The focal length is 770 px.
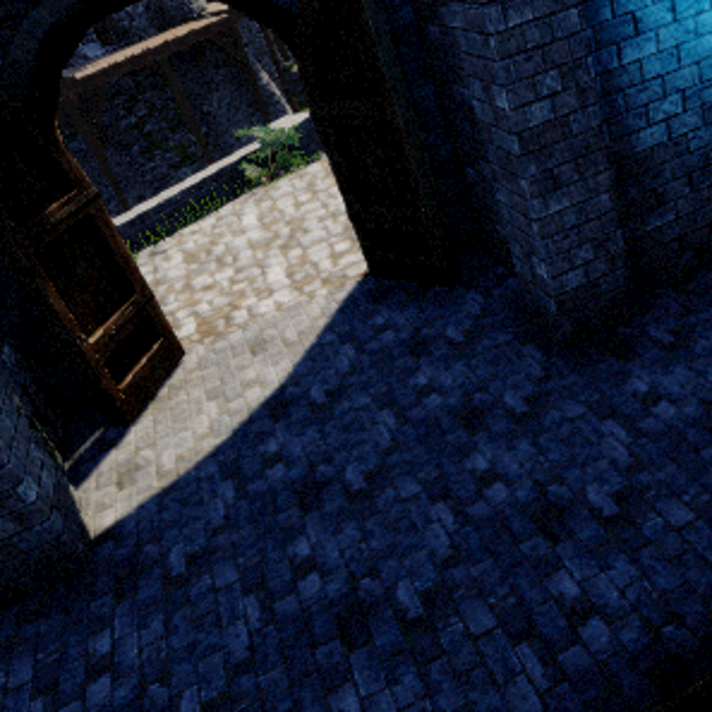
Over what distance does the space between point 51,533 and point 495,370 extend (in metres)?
3.86

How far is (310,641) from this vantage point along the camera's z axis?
16.9ft

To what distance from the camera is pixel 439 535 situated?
5517mm

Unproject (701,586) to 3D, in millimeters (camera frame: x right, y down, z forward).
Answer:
(2094, 1408, 4324)

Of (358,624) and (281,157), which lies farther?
(281,157)

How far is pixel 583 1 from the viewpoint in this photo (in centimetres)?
593

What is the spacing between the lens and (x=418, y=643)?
479 centimetres

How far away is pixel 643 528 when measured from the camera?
486 cm

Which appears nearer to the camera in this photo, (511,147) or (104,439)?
(511,147)

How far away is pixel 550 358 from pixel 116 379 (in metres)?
4.48

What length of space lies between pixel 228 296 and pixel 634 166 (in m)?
5.89

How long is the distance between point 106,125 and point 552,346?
81.3 ft

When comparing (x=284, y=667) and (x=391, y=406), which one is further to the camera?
(x=391, y=406)

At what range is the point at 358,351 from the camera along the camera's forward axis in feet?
27.0

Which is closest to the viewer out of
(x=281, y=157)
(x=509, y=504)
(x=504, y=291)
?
(x=509, y=504)

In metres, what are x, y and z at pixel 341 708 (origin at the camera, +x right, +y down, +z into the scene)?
(-0.06, 2.11, 4.62)

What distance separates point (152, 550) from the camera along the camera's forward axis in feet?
21.7

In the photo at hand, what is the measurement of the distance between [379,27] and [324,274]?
3.62 metres

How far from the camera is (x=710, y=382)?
5.82 metres

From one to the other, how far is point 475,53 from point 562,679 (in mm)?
4612

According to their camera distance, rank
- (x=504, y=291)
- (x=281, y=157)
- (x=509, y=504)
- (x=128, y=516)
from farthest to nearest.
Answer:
(x=281, y=157)
(x=504, y=291)
(x=128, y=516)
(x=509, y=504)

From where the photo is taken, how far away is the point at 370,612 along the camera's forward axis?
5.16 meters

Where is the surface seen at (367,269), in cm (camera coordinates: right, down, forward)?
(22, -109, 1000)
